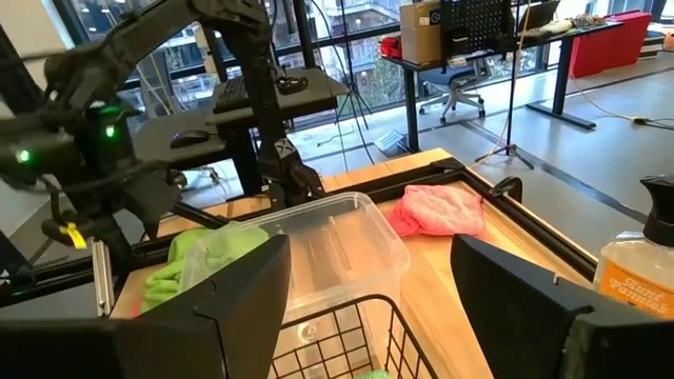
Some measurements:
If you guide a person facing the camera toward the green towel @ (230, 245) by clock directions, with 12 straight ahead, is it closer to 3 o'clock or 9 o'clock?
3 o'clock
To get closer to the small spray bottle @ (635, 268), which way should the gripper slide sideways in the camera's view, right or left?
right
